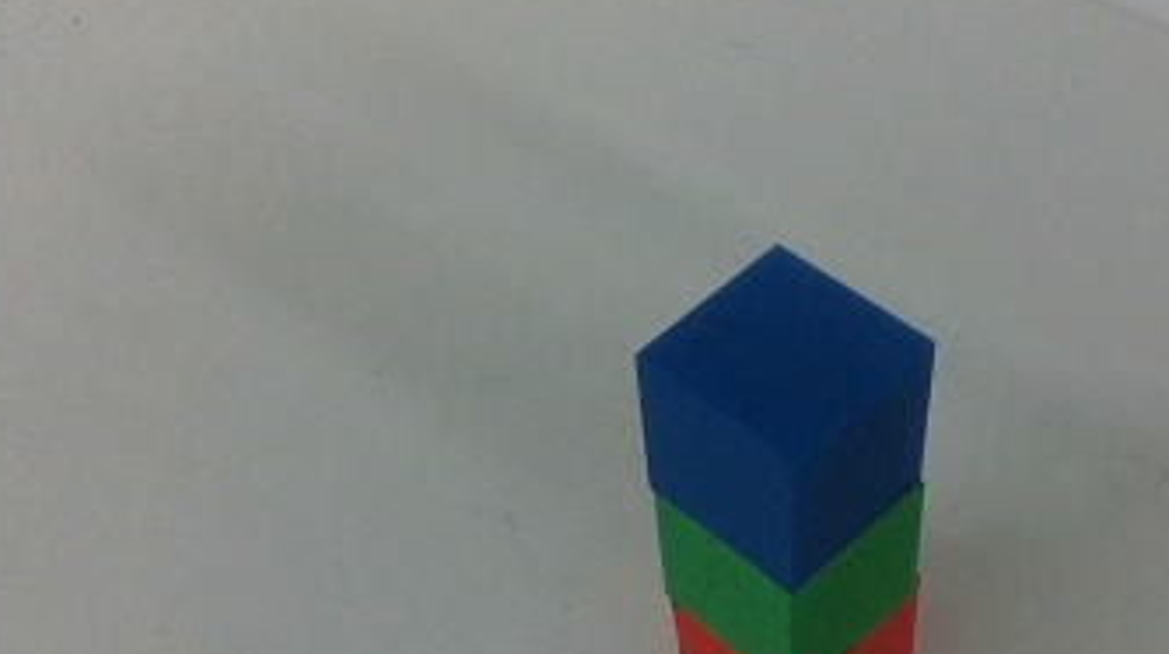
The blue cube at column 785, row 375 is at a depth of 35.3 cm.
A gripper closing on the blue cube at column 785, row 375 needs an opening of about 7.0 cm.
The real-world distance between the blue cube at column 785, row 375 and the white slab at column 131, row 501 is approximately 26.9 cm.
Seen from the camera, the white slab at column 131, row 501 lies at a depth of 52.2 cm.
